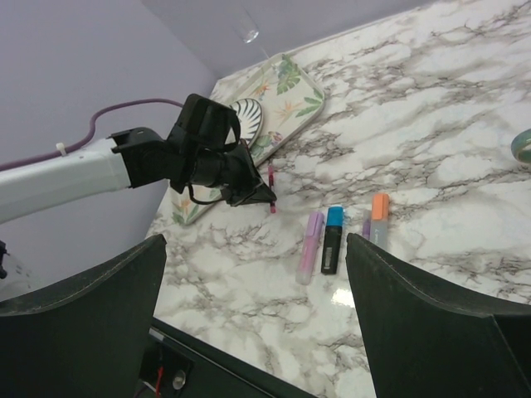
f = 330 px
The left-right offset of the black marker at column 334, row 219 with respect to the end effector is 11 cm to the right.
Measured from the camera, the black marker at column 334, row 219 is 50 cm away.
